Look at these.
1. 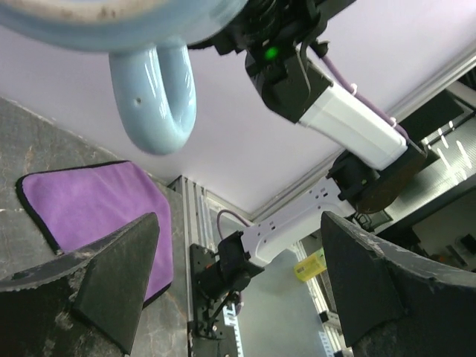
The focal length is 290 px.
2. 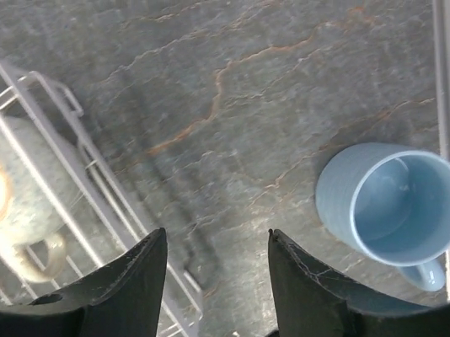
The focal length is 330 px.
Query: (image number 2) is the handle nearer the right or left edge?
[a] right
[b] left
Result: [a] right
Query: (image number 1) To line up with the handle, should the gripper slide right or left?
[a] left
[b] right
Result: [a] left
